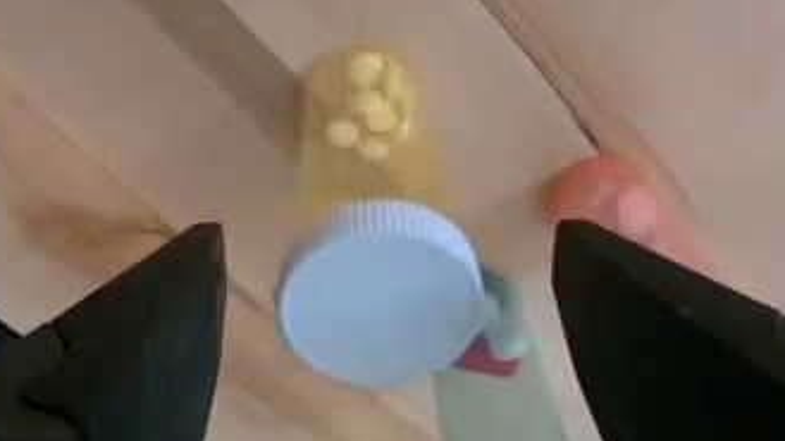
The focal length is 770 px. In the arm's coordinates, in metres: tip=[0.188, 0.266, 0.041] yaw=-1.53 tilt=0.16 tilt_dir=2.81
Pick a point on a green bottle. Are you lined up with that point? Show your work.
Green bottle: pixel (502, 435)
Going straight down, the gripper lands at: (398, 108)
Gap right in the image: about 0.020 m
Gap up in the image: about -0.048 m
Image right, in the arm's axes = (cos(yaw), sin(yaw)) = (cos(-1.53), sin(-1.53)) = (0.041, -0.999)
Image up, in the arm's axes = (-sin(yaw), cos(yaw)) = (0.999, 0.041)
Move = gap right * image right + gap up * image up = 0.020 * (0.041, -0.999) + (-0.048) * (0.999, 0.041) = (-0.047, -0.022) m
Goal = tip + move = (0.188, 0.266) + (-0.047, -0.022) = (0.141, 0.244) m
Distance to move = sqrt((-0.047)^2 + (-0.022)^2) = 0.052 m
Lined up (within 0.02 m)? 0.052 >= 0.02, so no
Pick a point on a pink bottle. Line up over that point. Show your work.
Pink bottle: pixel (600, 196)
Going straight down, the gripper lands at: (398, 108)
Gap right in the image: about 0.041 m
Gap up in the image: about -0.021 m
Image right, in the arm's axes = (cos(yaw), sin(yaw)) = (cos(-1.53), sin(-1.53)) = (0.041, -0.999)
Image up, in the arm's axes = (-sin(yaw), cos(yaw)) = (0.999, 0.041)
Move = gap right * image right + gap up * image up = 0.041 * (0.041, -0.999) + (-0.021) * (0.999, 0.041) = (-0.019, -0.042) m
Goal = tip + move = (0.188, 0.266) + (-0.019, -0.042) = (0.169, 0.224) m
Distance to move = sqrt((-0.019)^2 + (-0.042)^2) = 0.046 m
Already lined up (within 0.02 m)? 0.046 >= 0.02, so no
